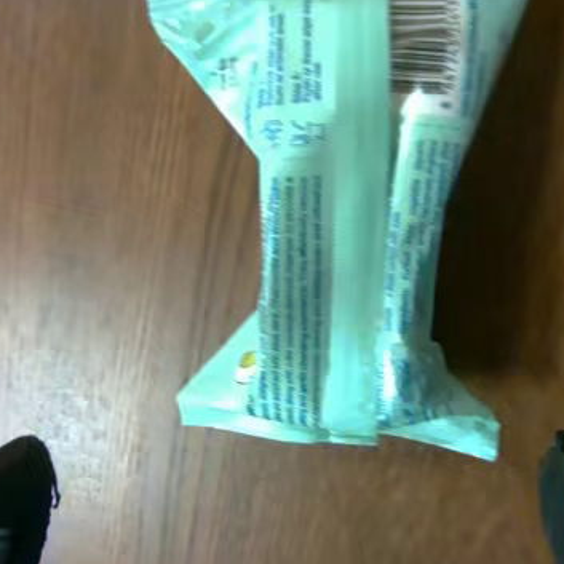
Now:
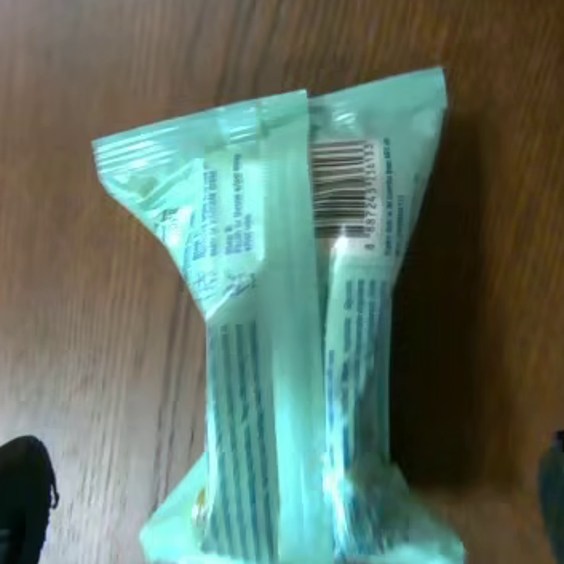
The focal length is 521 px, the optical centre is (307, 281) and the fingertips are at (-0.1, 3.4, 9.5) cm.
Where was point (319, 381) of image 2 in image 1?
[381, 244]
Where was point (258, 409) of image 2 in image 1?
[315, 268]
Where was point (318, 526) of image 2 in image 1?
[367, 388]
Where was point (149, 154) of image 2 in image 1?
out of view
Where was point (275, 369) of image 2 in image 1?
[336, 228]
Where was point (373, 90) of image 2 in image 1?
out of view
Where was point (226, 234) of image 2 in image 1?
[293, 81]
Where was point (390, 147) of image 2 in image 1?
out of view
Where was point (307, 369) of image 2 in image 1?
[370, 230]
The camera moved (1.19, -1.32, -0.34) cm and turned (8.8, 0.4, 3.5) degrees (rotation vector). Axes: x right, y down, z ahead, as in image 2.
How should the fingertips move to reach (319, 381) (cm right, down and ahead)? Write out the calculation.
Match in image 1: (381, 244)
Lens distortion: small
Corrected for the turn = (381, 244) rotated by (-8.8, -0.4, -3.5) degrees = (377, 320)
Disparity in y = 320 - 381 = -61 px
Pixels from centre = 320 - 281 = 39 px
Depth = (focal length * move down - pixels from centre * move ahead) / disparity = (521 * (-1.32) - 39 * (-0.34)) / (-61) = (-687.72 - (-13.26)) / (-61) = -674.46 / (-61) = 11.1 cm
Right of the camera = (x - centre x) * depth / focal length = (319 - 307) * 11.1 / 521 = 0.3 cm
Down from the camera = (y - centre y) * depth / focal length = (381 - 281) * 11.1 / 521 = 2.1 cm
From the fingertips = (right, down, depth) - fingertips = (0.3, 2.1, 11.1) - (-0.1, 3.4, 9.5) = (0.4, -1.3, 1.6) cm
Between the fingers? no
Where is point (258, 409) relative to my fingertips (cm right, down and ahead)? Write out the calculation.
Match in image 1: (315, 268)
Lens distortion: small
Corrected for the turn = (315, 268) rotated by (-8.8, -0.4, -3.5) degrees = (313, 348)
Disparity in y = 348 - 409 = -61 px
Pixels from centre = 348 - 281 = 67 px
Depth = (focal length * move down - pixels from centre * move ahead) / disparity = (521 * (-1.32) - 67 * (-0.34)) / (-61) = (-687.72 - (-22.78)) / (-61) = -664.94 / (-61) = 10.9 cm
Right of the camera = (x - centre x) * depth / focal length = (258 - 307) * 10.9 / 521 = -1.0 cm
Down from the camera = (y - centre y) * depth / focal length = (409 - 281) * 10.9 / 521 = 2.7 cm
From the fingertips = (right, down, depth) - fingertips = (-1.0, 2.7, 10.9) - (-0.1, 3.4, 9.5) = (-0.9, -0.7, 1.4) cm
Between the fingers? no
